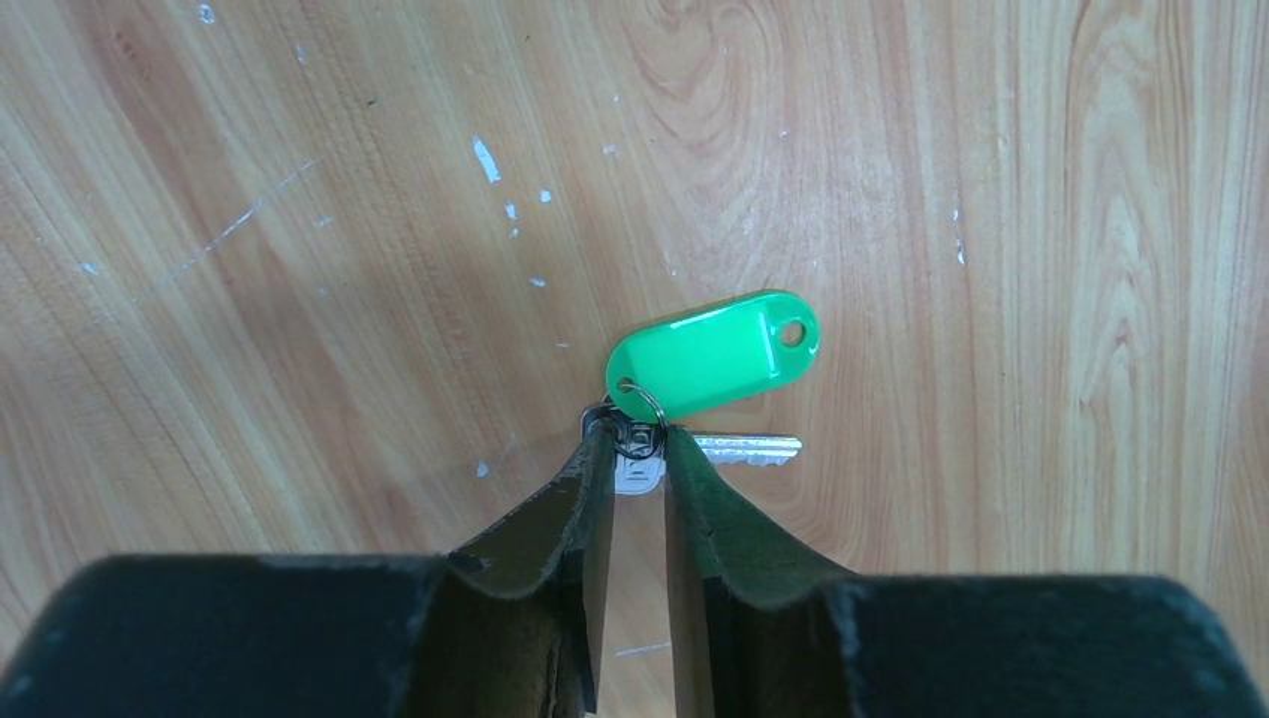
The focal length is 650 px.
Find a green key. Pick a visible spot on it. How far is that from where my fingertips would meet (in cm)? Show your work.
Where the fingertips would meet: pixel (640, 441), depth ≈ 14.9 cm
Green key: pixel (734, 350), depth ≈ 14.5 cm
Ahead = object depth - fingertip depth = 14.5 - 14.9 = -0.4 cm
Right of the fingertips ≈ 2.1 cm
Down from the fingertips ≈ -2.1 cm
Total distance = sqrt(ahead^2 + right^2 + down^2) = sqrt((-0.4)^2 + 2.1^2 + (-2.1)^2) = 3.0 cm
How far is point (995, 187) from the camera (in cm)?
13.9
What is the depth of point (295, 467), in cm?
14.9
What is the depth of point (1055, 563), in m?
0.179
